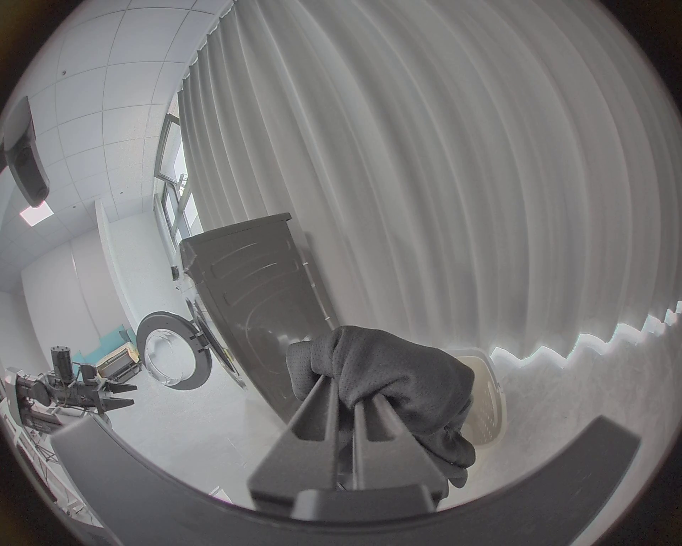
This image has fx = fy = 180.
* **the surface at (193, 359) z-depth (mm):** 730
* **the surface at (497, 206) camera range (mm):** 459
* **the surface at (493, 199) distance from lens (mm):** 454
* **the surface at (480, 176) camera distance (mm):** 438
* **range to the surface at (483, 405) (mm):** 322
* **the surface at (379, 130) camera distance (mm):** 492
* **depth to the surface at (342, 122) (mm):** 612
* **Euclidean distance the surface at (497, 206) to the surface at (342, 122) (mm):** 646
